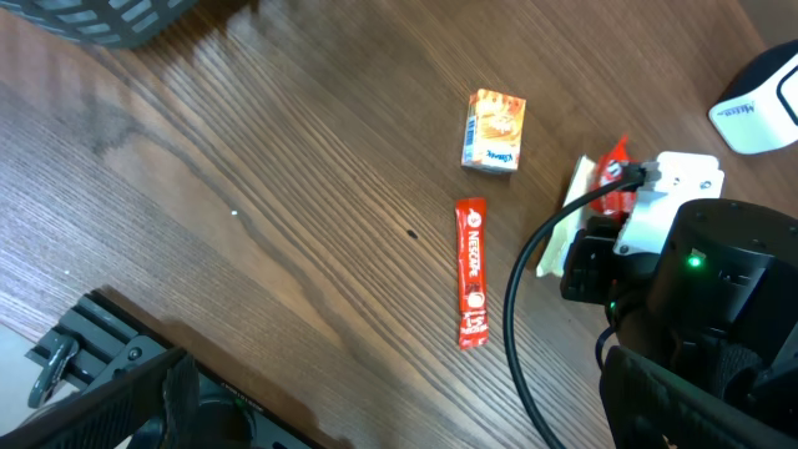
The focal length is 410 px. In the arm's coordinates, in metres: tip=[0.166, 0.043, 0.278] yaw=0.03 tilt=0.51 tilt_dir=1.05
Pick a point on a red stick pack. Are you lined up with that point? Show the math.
Red stick pack: at (471, 207)
Spot straight below the gripper: (308, 251)
Offset right in the picture ≈ 0.161 m
Offset up in the picture ≈ 0.044 m
Picture right, in the arm's axes = (cos(yaw), sin(yaw)) = (cos(0.03), sin(0.03)) = (1.000, 0.030)
Picture up, in the arm's axes = (-sin(yaw), cos(yaw)) = (-0.030, 1.000)
Move = offset right × picture right + offset up × picture up = 0.161 × (1.000, 0.030) + 0.044 × (-0.030, 1.000) = (0.160, 0.049) m
New position = tip + move = (0.166, 0.043) + (0.160, 0.049) = (0.326, 0.092) m
Distance to move = √(0.160² + 0.049²) = 0.167 m
Lined up (within 0.02 m)? 0.167 ≥ 0.02, so no
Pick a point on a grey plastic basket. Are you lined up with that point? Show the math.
Grey plastic basket: at (117, 24)
Spot straight below the gripper: (308, 251)
Offset right in the picture ≈ -0.132 m
Offset up in the picture ≈ 0.162 m
Picture right, in the arm's axes = (cos(yaw), sin(yaw)) = (cos(0.03), sin(0.03)) = (1.000, 0.030)
Picture up, in the arm's axes = (-sin(yaw), cos(yaw)) = (-0.030, 1.000)
Move = offset right × picture right + offset up × picture up = -0.132 × (1.000, 0.030) + 0.162 × (-0.030, 1.000) = (-0.137, 0.158) m
New position = tip + move = (0.166, 0.043) + (-0.137, 0.158) = (0.029, 0.201) m
Distance to move = √((-0.137)² + 0.158²) = 0.209 m
Lined up (within 0.02 m)? 0.209 ≥ 0.02, so no
